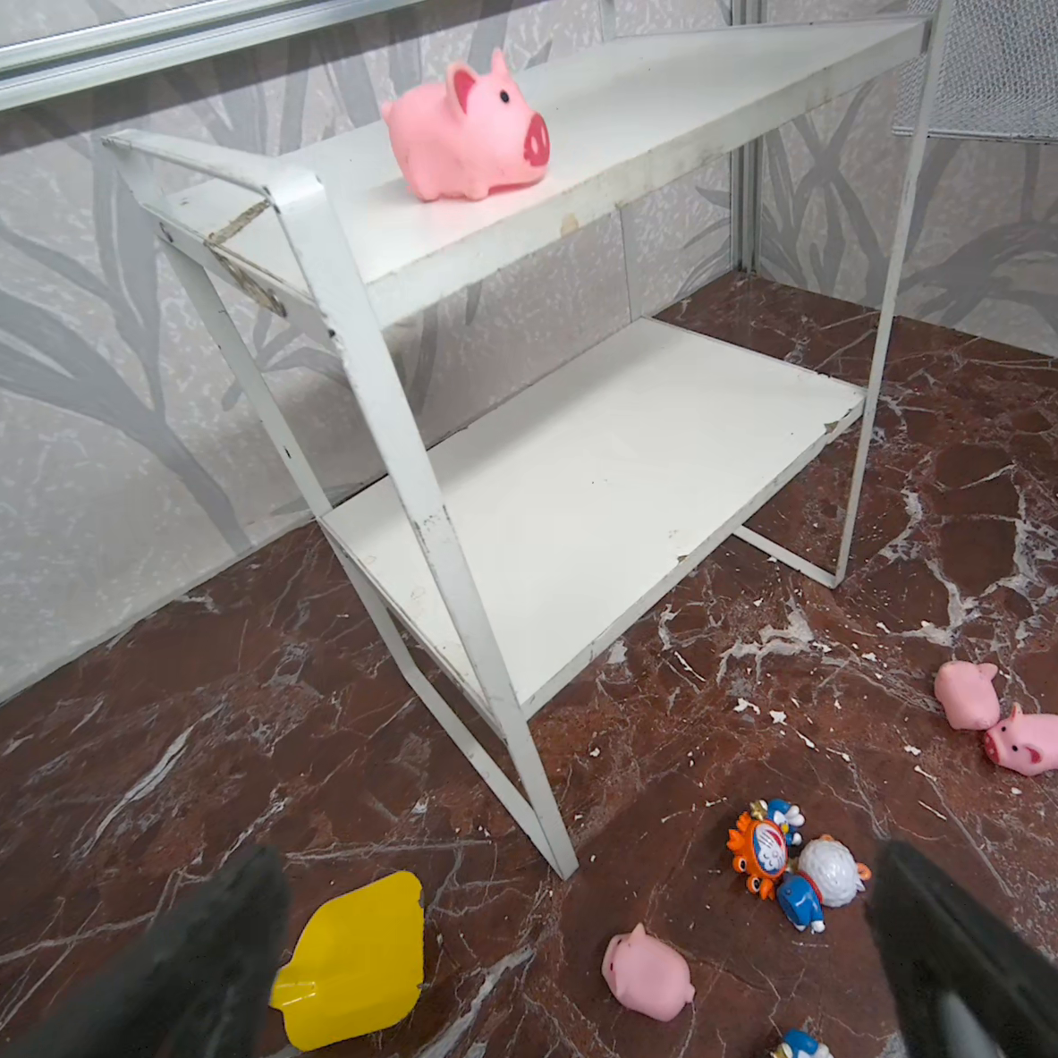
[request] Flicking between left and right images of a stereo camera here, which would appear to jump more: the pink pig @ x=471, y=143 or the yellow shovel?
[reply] the pink pig
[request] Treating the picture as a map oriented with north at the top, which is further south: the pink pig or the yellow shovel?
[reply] the yellow shovel
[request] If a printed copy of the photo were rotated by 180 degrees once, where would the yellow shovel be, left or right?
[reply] right
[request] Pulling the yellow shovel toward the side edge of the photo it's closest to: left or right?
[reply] left
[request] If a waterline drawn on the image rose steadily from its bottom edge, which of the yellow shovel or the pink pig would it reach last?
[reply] the pink pig
